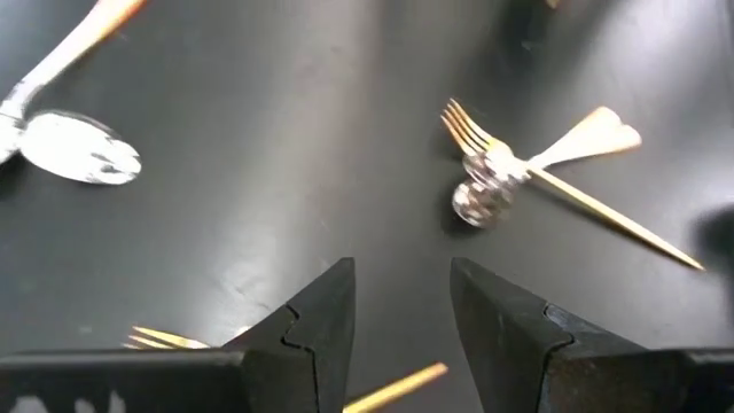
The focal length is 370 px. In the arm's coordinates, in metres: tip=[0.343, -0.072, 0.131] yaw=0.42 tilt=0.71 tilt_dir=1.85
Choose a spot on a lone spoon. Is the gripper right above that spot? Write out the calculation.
Lone spoon: pixel (71, 140)
Spot straight below the gripper: (362, 312)
Offset right in the picture ≈ -0.192 m
Offset up in the picture ≈ 0.104 m
Picture right, in the arm's axes = (cos(yaw), sin(yaw)) = (cos(0.42), sin(0.42)) = (0.913, 0.408)
Picture up, in the arm's axes = (-sin(yaw), cos(yaw)) = (-0.408, 0.913)
Move = offset right × picture right + offset up × picture up = -0.192 × (0.913, 0.408) + 0.104 × (-0.408, 0.913) = (-0.218, 0.017) m
New position = tip + move = (0.343, -0.072) + (-0.218, 0.017) = (0.125, -0.055) m
Distance to move = √((-0.218)² + 0.017²) = 0.219 m
Lined up (within 0.02 m)? 0.219 ≥ 0.02, so no
